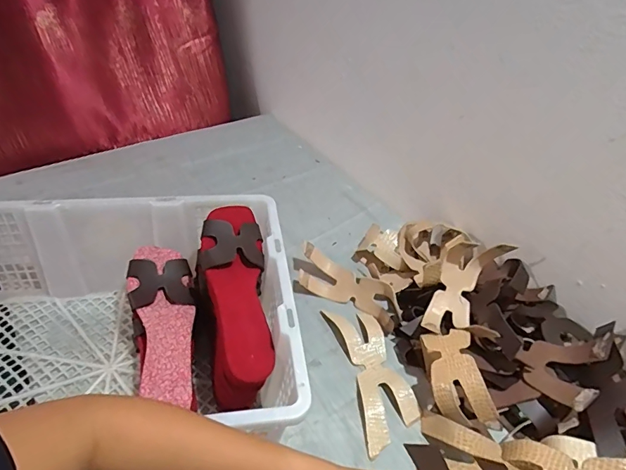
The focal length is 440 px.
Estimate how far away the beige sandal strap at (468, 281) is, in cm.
65.2
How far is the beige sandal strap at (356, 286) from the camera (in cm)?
71.6
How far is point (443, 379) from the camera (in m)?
0.549
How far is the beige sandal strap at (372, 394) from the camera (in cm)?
63.4
